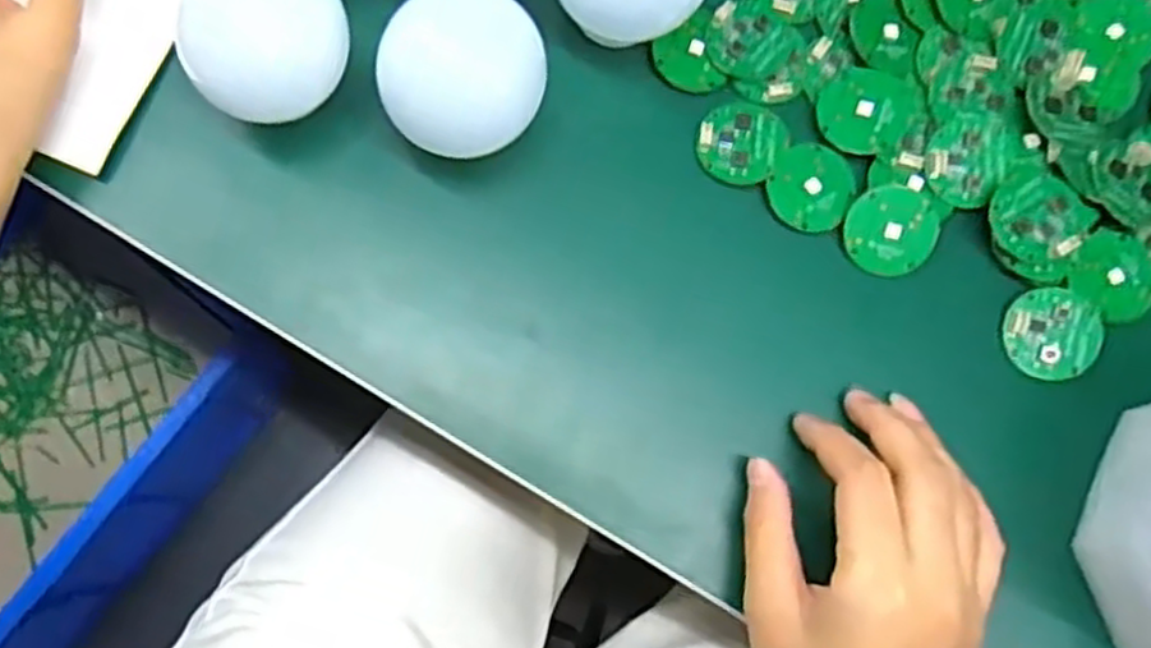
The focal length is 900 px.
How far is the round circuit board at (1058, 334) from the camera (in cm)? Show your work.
Endpoints: (999, 334), (1105, 334)
True size ≈ 4.1 cm
Apparent size = 1105 − 999 = 106 px
Distance = focal length × true size / apparent size = 900 × 4.1 / 106 = 34.8 cm
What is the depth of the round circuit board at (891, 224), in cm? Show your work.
Endpoints: (840, 231), (940, 231)
True size ≈ 3.9 cm
Apparent size = 940 − 840 = 100 px
Distance = focal length × true size / apparent size = 900 × 3.9 / 100 = 35.1 cm
